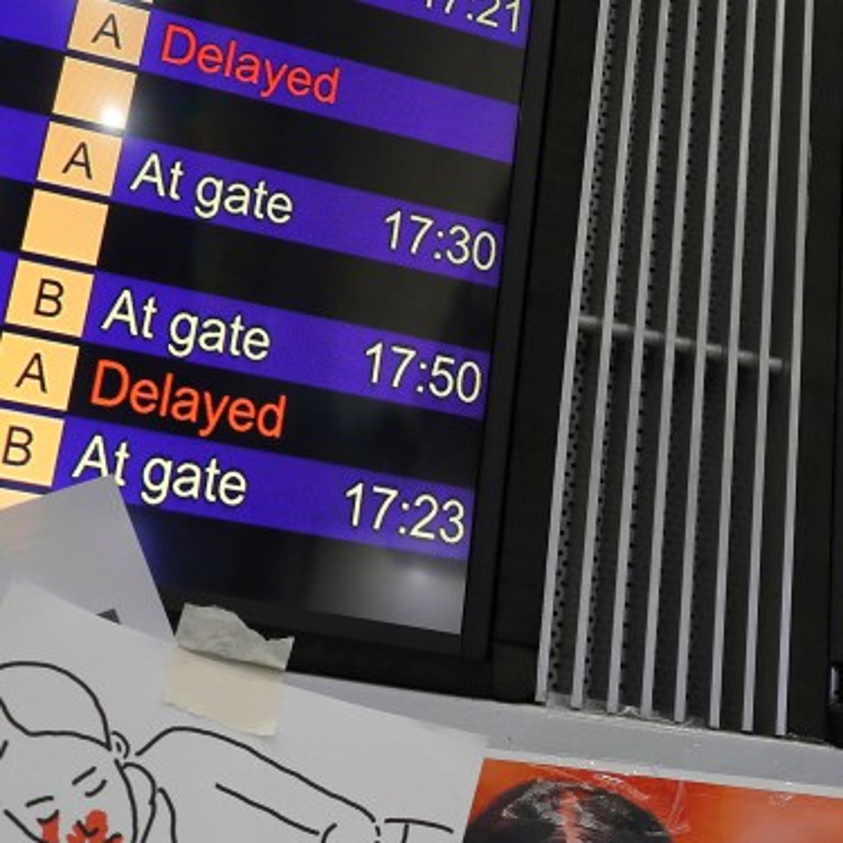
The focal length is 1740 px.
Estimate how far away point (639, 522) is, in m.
0.874
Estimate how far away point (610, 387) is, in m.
0.889
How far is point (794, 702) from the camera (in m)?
0.862
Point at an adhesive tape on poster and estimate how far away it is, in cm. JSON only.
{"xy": [225, 671], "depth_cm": 72.3}
